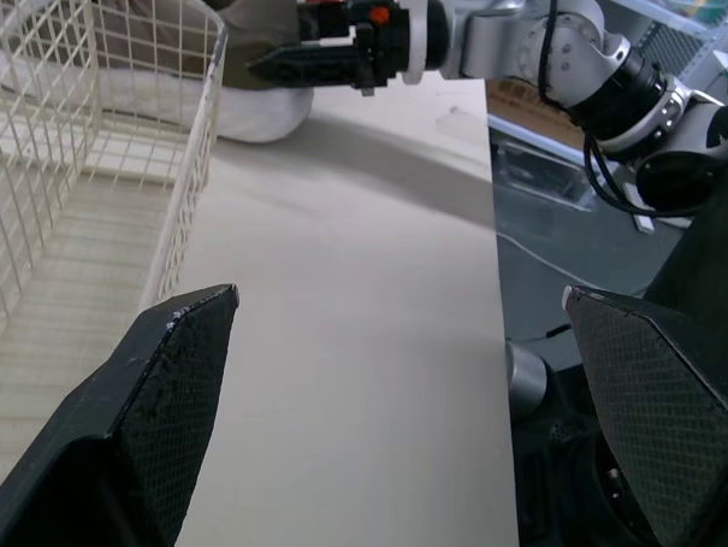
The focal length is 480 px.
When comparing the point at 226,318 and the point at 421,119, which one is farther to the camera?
the point at 421,119

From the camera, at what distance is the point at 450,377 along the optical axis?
0.884 ft

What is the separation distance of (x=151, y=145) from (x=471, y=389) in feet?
0.865

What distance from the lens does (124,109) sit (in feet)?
1.065

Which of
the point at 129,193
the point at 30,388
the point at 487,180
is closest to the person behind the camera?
the point at 30,388

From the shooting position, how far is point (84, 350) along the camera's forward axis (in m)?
0.226

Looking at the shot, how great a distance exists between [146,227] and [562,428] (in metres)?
0.325

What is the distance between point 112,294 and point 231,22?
17.9cm

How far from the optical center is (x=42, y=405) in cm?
20.5

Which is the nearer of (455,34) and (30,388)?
(30,388)

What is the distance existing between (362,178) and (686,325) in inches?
12.16

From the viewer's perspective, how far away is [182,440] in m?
0.072

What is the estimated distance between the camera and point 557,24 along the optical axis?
1.007 feet

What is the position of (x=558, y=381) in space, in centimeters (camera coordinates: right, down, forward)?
(17.0, 9.4, 41.2)

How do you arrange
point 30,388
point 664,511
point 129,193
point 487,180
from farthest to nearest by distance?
1. point 487,180
2. point 129,193
3. point 30,388
4. point 664,511

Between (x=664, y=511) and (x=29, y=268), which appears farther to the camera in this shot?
(x=29, y=268)

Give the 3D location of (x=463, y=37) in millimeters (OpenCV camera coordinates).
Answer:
(70, -165, 329)

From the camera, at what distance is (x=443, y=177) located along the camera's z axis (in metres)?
0.397

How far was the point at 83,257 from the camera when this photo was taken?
258mm

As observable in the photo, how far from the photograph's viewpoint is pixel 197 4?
8.74 inches

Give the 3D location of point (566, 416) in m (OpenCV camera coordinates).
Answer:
(0.158, 0.111, 0.368)

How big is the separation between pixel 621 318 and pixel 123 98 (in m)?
0.339

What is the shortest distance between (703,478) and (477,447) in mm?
194
